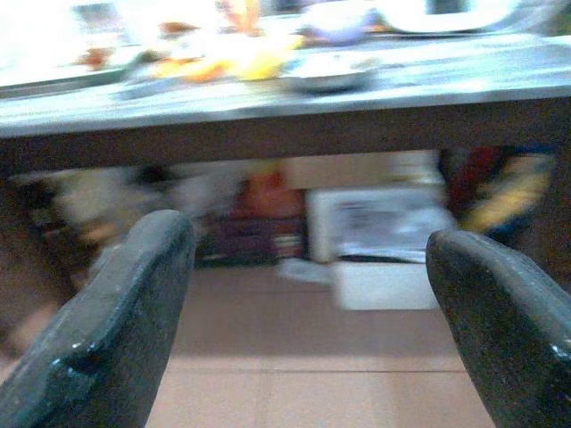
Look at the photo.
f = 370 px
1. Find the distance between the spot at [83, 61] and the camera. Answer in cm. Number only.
69.2
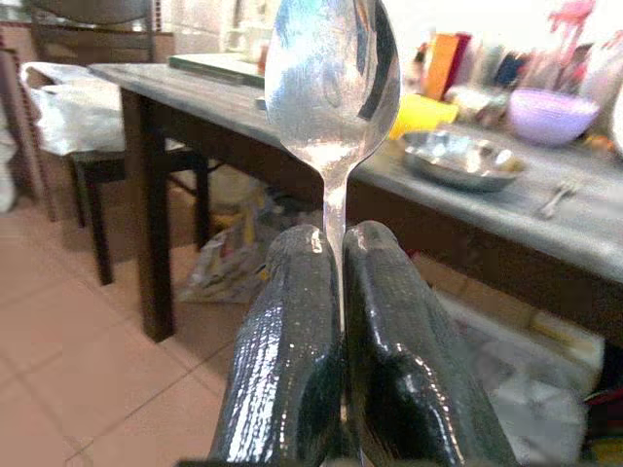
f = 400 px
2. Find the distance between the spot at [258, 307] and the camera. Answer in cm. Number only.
6.6
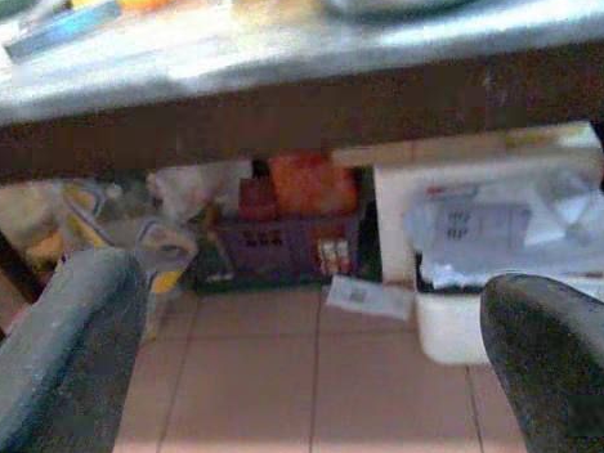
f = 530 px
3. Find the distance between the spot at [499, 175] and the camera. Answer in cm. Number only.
89.3
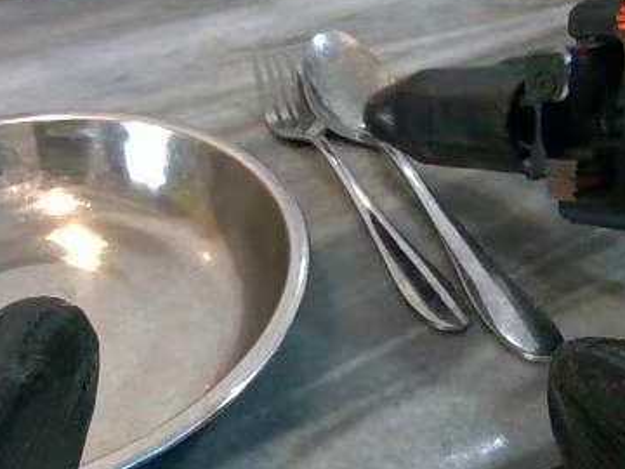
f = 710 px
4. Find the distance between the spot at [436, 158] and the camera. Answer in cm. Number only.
23.1
